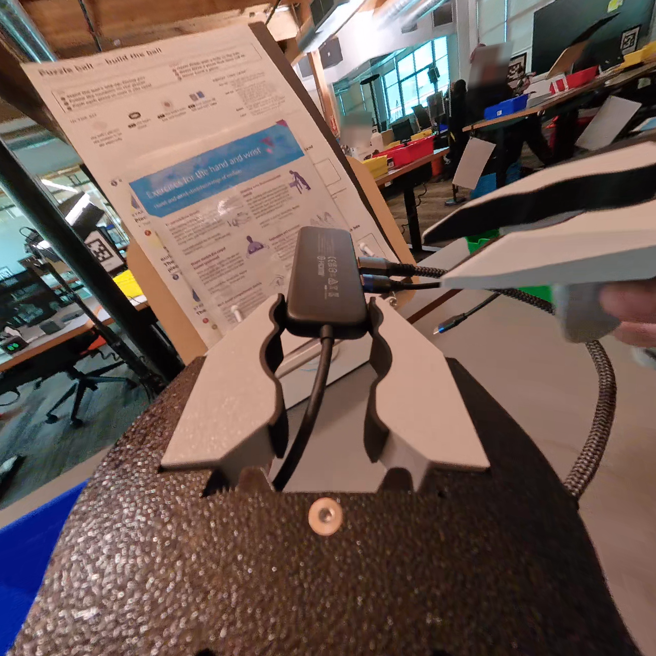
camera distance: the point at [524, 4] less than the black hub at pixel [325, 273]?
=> No.
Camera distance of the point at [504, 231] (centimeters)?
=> Roughly 14.1 centimeters.
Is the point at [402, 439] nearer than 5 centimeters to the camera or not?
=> No.
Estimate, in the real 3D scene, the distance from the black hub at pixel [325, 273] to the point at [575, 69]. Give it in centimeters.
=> Around 498.3 centimeters.
